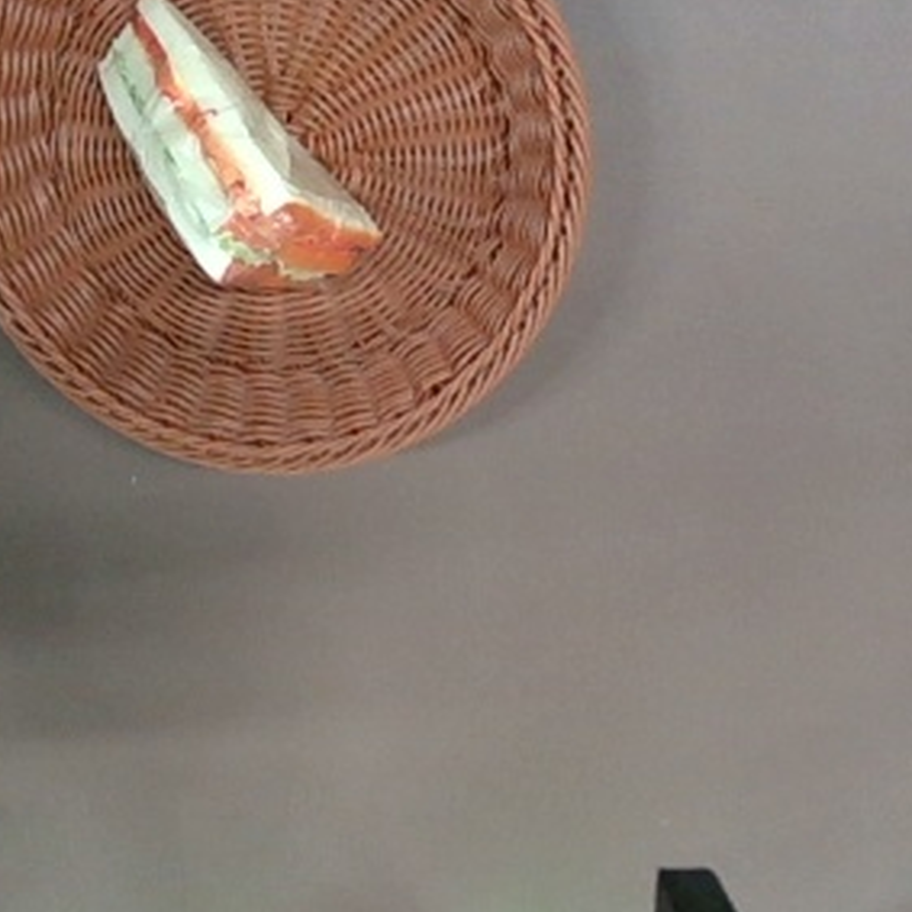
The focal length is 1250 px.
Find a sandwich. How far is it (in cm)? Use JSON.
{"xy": [223, 153], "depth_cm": 50.8}
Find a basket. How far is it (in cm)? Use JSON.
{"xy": [439, 249], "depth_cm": 61.2}
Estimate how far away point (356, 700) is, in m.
0.701
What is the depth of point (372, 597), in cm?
68.3
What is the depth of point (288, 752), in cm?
71.1
